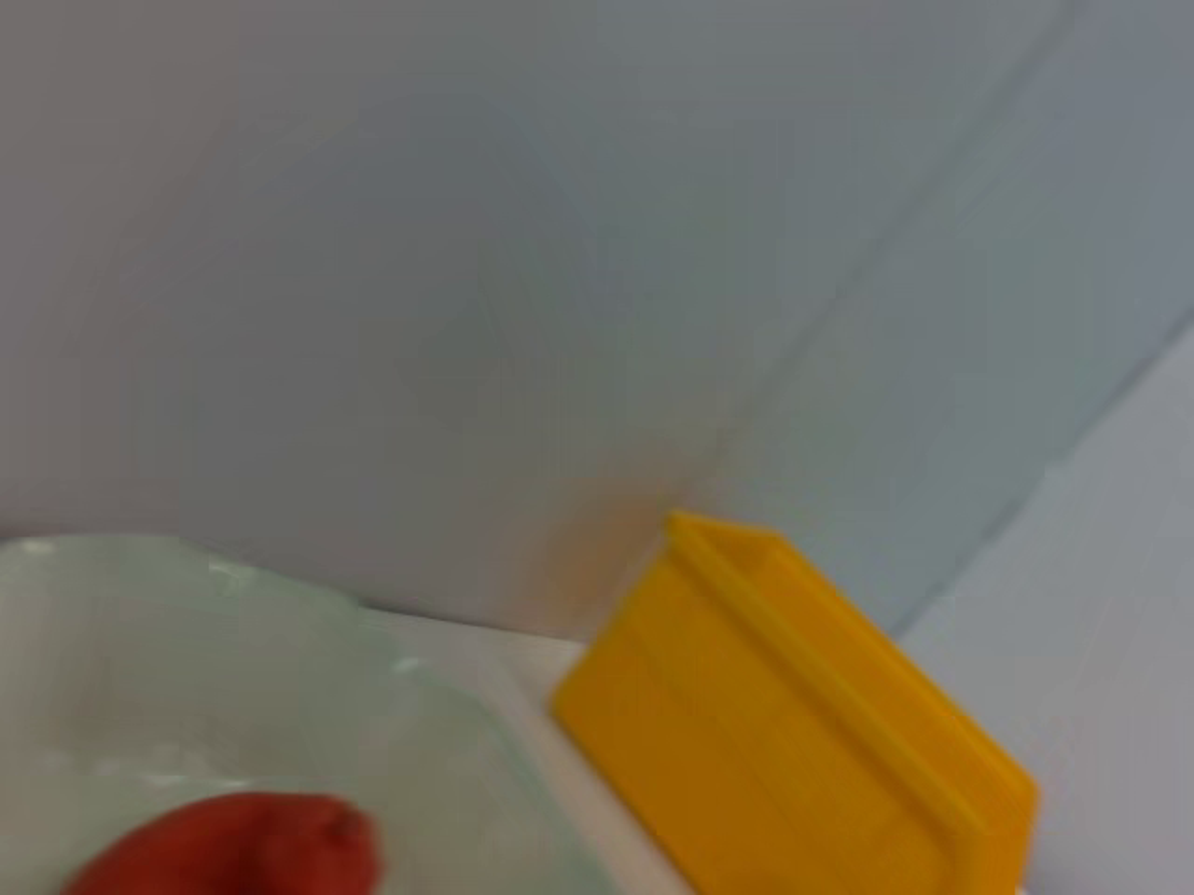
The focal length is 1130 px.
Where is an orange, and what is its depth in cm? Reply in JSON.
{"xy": [224, 851], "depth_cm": 27.3}
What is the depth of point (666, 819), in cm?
52.2
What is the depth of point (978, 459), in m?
0.82
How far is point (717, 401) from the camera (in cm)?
58.3
